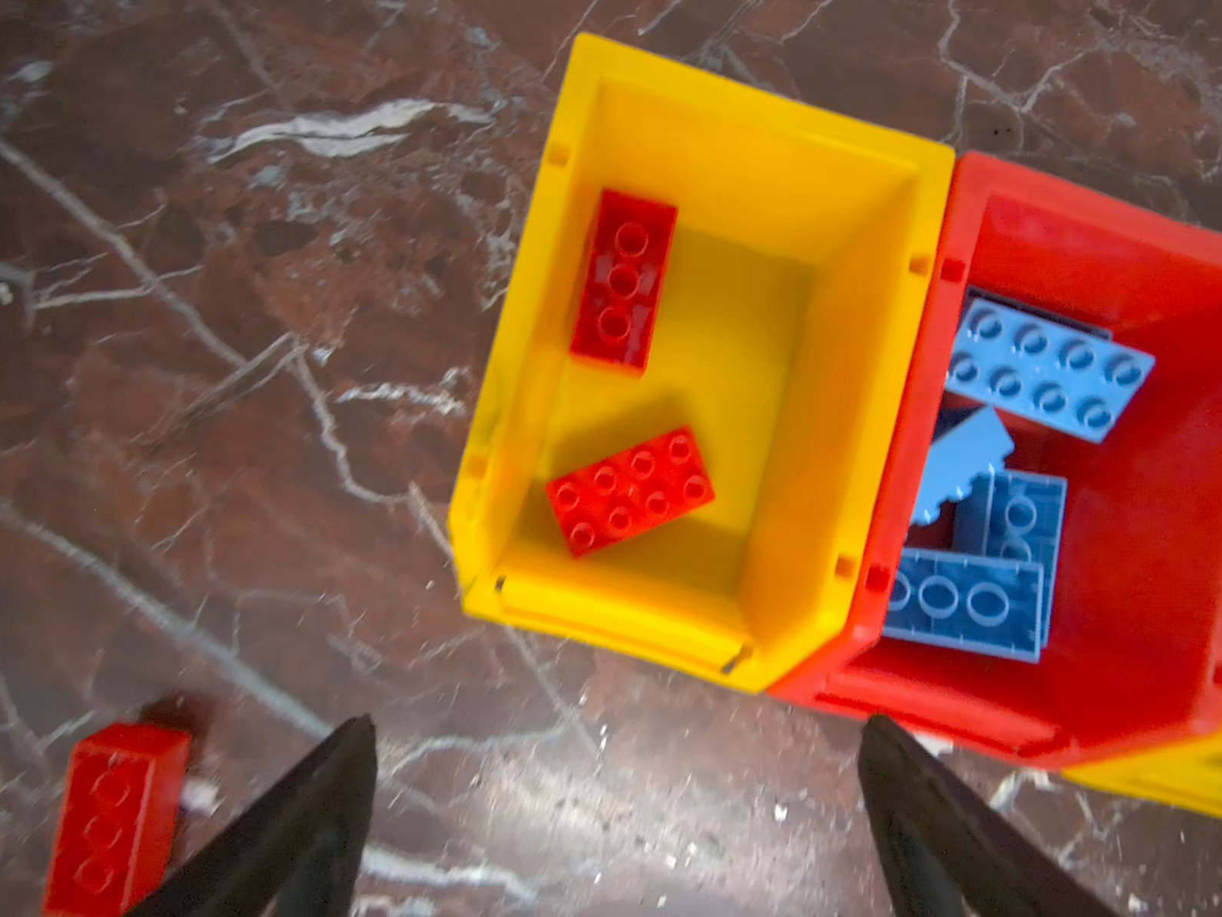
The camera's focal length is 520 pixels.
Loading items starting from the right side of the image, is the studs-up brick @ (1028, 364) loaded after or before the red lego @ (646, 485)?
before

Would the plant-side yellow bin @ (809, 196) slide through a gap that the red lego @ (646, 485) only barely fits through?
no

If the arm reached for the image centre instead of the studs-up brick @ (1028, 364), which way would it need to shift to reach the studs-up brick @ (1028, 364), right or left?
right

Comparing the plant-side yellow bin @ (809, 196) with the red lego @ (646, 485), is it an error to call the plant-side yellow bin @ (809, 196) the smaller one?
yes

